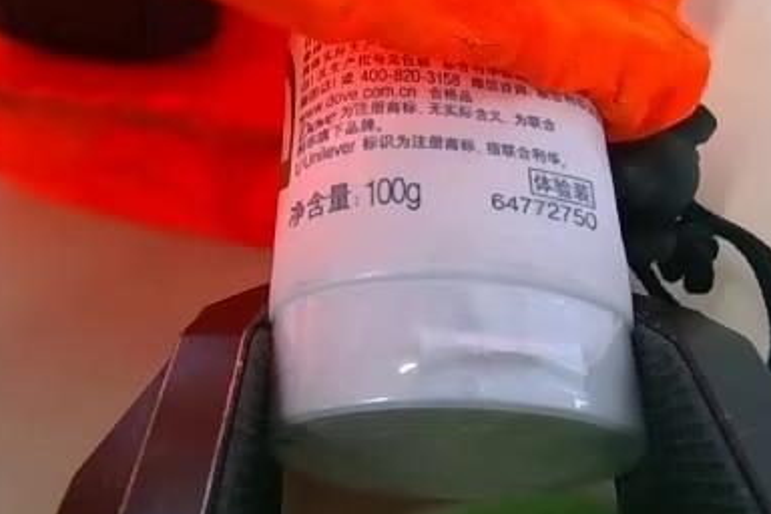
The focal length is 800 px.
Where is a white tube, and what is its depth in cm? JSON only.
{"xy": [448, 300], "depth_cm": 7.1}
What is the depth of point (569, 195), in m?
0.08
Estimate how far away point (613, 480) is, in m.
0.08
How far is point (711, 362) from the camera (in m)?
0.07
